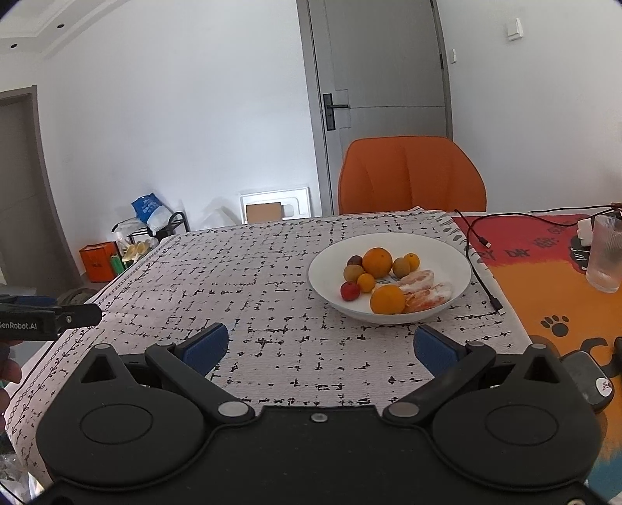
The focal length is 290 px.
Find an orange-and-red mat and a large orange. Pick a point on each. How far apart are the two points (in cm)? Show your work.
Orange-and-red mat: pixel (551, 280), depth ≈ 33.6 cm
Large orange: pixel (377, 262), depth ≈ 37.4 cm
Difference across the image ≈ 27.9 cm
Depth difference = 37.4 - 33.6 = 3.8 cm
Total distance = √(difference across the image² + depth difference²) = √(27.9² + 3.8²) = 28.2 cm
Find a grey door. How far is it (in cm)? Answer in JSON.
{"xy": [384, 78], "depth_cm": 148.6}
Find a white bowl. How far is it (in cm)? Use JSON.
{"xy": [334, 273], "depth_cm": 39.1}
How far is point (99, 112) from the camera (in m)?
1.606
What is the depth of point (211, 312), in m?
0.369
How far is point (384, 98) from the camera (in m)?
1.544
